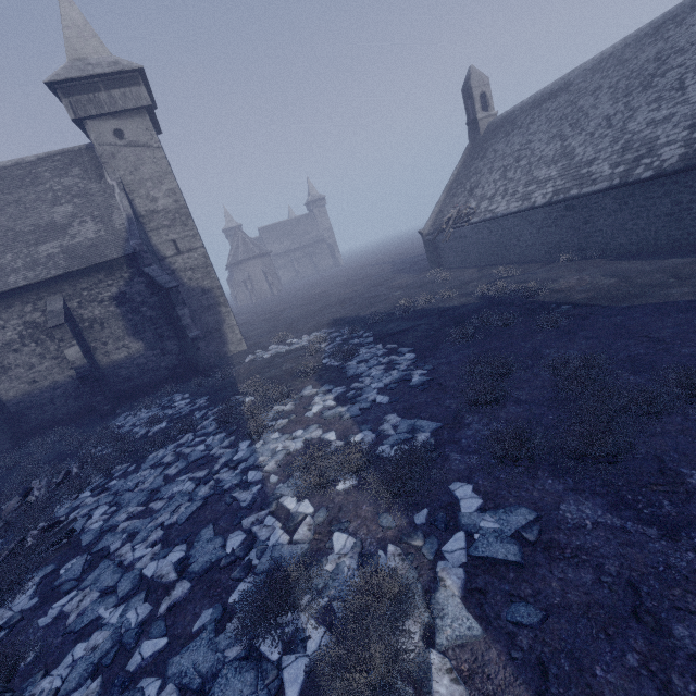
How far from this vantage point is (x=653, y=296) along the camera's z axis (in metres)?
9.90

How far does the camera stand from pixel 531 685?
3055 mm

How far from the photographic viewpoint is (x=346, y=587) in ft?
14.4

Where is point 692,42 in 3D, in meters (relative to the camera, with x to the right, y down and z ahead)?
(13.72, -12.16, 13.88)

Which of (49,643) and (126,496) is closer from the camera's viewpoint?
(49,643)

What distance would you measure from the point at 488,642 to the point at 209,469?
7112 mm

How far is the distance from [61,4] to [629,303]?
28210mm

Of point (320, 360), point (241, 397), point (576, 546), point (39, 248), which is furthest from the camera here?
point (39, 248)

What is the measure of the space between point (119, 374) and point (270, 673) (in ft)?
58.9

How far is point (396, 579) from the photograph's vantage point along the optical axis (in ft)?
13.6

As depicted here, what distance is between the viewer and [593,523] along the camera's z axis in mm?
4242

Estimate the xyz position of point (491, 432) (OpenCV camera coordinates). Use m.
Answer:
(2.42, 1.43, 5.89)

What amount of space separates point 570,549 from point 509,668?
59.1 inches

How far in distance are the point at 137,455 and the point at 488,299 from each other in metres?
14.4

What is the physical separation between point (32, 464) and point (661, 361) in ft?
60.6

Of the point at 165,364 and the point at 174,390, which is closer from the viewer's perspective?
the point at 174,390

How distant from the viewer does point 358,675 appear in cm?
325

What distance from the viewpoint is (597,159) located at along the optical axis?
50.6 feet

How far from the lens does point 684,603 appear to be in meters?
3.25

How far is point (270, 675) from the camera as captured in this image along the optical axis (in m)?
3.74

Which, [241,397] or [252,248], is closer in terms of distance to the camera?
[241,397]

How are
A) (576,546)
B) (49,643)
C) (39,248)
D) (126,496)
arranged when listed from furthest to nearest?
(39,248), (126,496), (49,643), (576,546)

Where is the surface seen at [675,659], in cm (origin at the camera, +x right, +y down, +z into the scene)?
(275, 262, 292)
